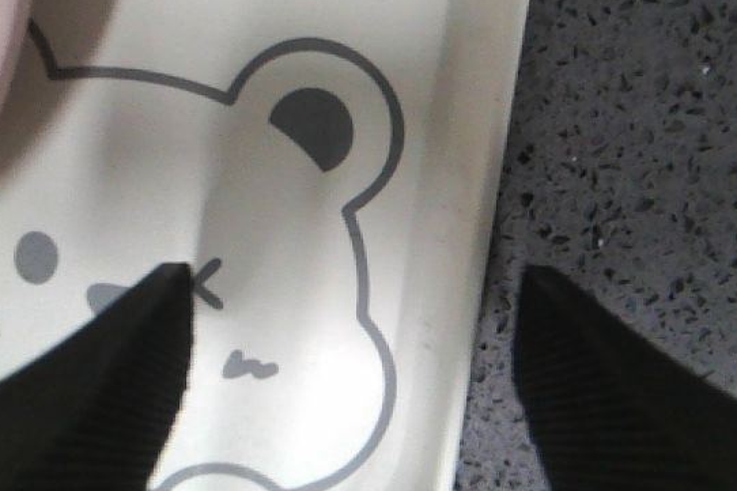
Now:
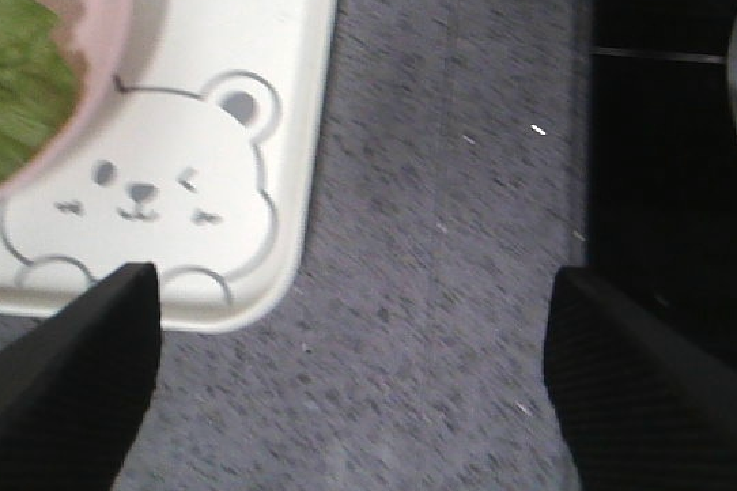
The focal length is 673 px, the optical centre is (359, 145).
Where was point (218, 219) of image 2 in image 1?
[272, 371]
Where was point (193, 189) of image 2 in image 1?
[219, 303]
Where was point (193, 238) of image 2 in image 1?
[222, 407]
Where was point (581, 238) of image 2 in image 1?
out of view
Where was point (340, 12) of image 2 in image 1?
out of view
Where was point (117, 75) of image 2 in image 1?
[45, 38]
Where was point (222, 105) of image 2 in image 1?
[275, 117]
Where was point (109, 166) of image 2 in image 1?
[44, 243]
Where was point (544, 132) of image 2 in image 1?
out of view
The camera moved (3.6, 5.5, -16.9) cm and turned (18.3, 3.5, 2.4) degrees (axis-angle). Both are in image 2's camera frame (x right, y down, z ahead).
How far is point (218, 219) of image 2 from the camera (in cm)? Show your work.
Same point in image 1: (272, 371)
Lens distortion: small
Corrected for the turn = (272, 371) rotated by (-18.3, -3.5, -2.4) degrees = (226, 659)
Shift in y = 659 - 219 = 440 px
Pixels from centre = 659 - 145 = 514 px
Depth = (focal length * move down - pixels from centre * move ahead) / shift = (673 * 5.5 - 514 * (-16.9)) / 440 = (3701.5 - (-8686.6)) / 440 = 12388.1 / 440 = 28.2 cm
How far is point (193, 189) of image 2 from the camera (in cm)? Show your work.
Same point in image 1: (219, 303)
Lens distortion: small
Corrected for the turn = (219, 303) rotated by (-18.3, -3.5, -2.4) degrees = (164, 571)
Shift in y = 571 - 189 = 382 px
Pixels from centre = 571 - 145 = 426 px
Depth = (focal length * move down - pixels from centre * move ahead) / shift = (673 * 5.5 - 426 * (-16.9)) / 382 = (3701.5 - (-7199.4)) / 382 = 10900.9 / 382 = 28.5 cm
